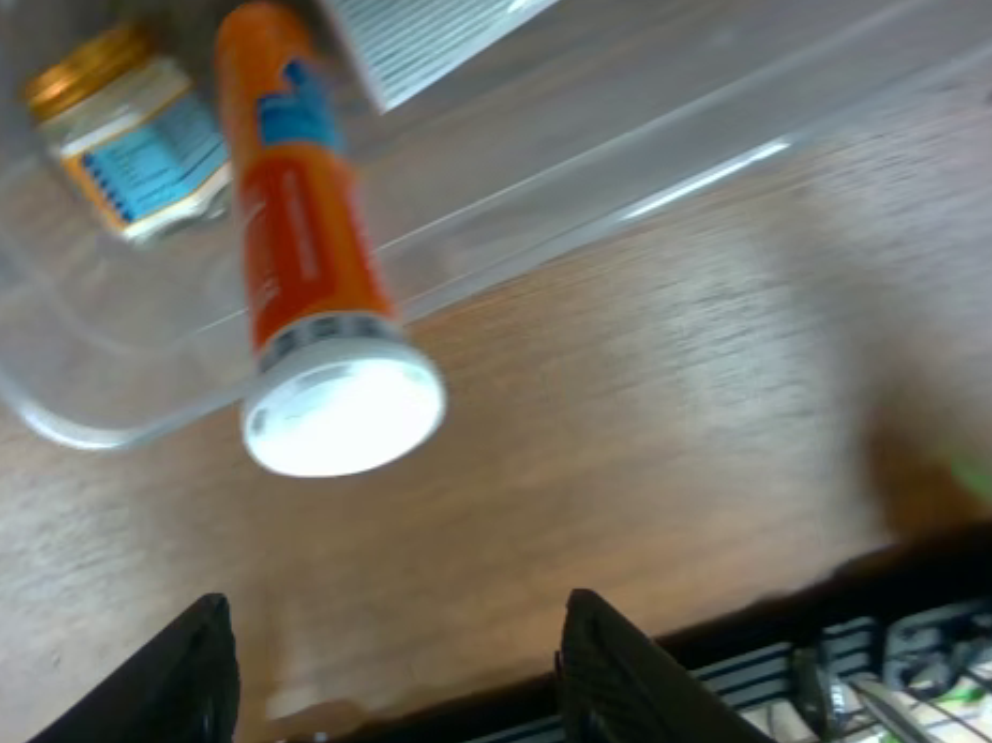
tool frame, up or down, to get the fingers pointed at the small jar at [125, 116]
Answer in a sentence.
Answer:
In the tool frame, pointing straight at the small jar at [125, 116] requires the gripper to move up.
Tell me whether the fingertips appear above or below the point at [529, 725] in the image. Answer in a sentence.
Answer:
In the image, the fingertips are above the point at [529, 725].
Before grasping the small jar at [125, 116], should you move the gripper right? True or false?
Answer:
False
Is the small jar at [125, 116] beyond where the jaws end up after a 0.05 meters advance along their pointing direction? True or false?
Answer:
True
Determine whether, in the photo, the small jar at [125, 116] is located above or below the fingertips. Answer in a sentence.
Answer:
The small jar at [125, 116] appears above the fingertips in the photo.
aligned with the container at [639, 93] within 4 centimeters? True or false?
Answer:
False
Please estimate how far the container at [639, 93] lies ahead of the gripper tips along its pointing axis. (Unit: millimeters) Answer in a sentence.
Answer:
The forward offset of the container at [639, 93] from the gripper's fingertips along the approach axis is 179 millimeters.
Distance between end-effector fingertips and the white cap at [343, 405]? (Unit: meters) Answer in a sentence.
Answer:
The distance separating the white cap at [343, 405] from the fingertips is 0.037 meters.
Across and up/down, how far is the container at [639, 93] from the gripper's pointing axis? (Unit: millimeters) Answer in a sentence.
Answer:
To line the gripper up with the container at [639, 93] in its own frame, it should move 79 millimeters right and 57 millimeters up.
